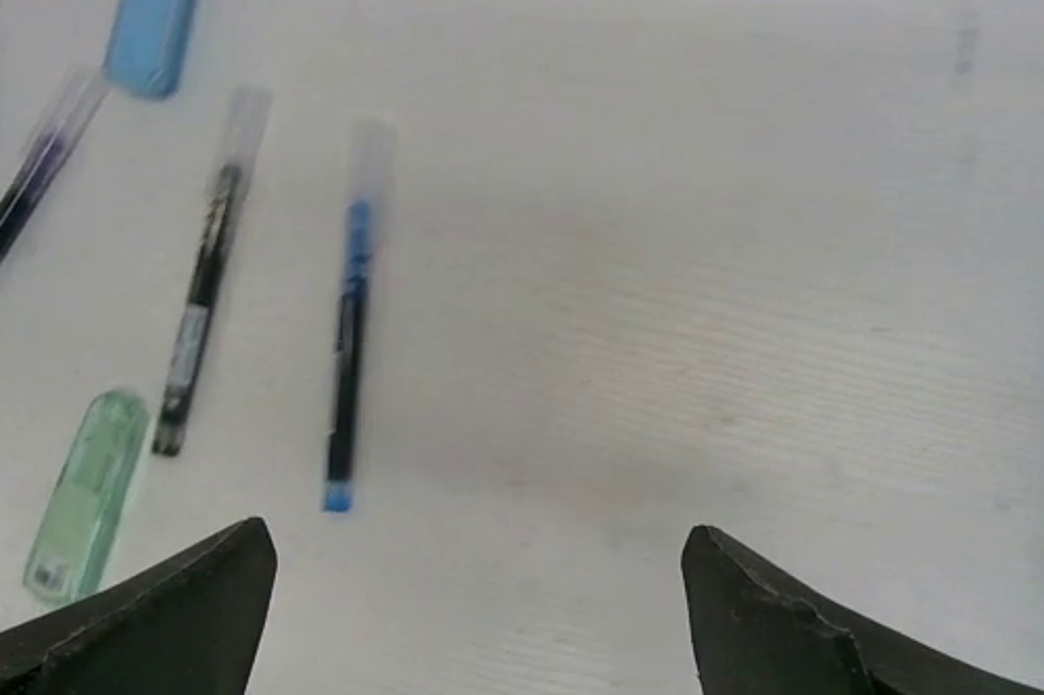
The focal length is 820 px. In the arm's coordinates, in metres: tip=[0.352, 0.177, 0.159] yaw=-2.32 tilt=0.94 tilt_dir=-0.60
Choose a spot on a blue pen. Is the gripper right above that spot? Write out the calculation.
Blue pen: at (372, 140)
Where the gripper would land: (570, 518)
Error right in the picture: about -0.073 m
Error up in the picture: about 0.137 m
Picture right, in the arm's axes = (cos(yaw), sin(yaw)) = (cos(-2.32), sin(-2.32)) = (-0.681, -0.732)
Picture up, in the arm's axes = (-sin(yaw), cos(yaw)) = (0.732, -0.681)
Move = error right * picture right + error up * picture up = -0.073 * (-0.681, -0.732) + 0.137 * (0.732, -0.681) = (0.150, -0.040) m
New position = tip + move = (0.352, 0.177) + (0.150, -0.040) = (0.502, 0.137) m
Distance to move = sqrt(0.150^2 + (-0.040)^2) = 0.155 m
Lined up (within 0.02 m)? 0.155 >= 0.02, so no
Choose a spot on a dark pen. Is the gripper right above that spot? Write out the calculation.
Dark pen: at (251, 103)
Where the gripper would land: (570, 518)
Error right in the picture: about -0.122 m
Error up in the picture: about 0.154 m
Picture right, in the arm's axes = (cos(yaw), sin(yaw)) = (cos(-2.32), sin(-2.32)) = (-0.681, -0.732)
Picture up, in the arm's axes = (-sin(yaw), cos(yaw)) = (0.732, -0.681)
Move = error right * picture right + error up * picture up = -0.122 * (-0.681, -0.732) + 0.154 * (0.732, -0.681) = (0.196, -0.016) m
New position = tip + move = (0.352, 0.177) + (0.196, -0.016) = (0.548, 0.161) m
Distance to move = sqrt(0.196^2 + (-0.016)^2) = 0.197 m
Lined up (within 0.02 m)? 0.197 >= 0.02, so no
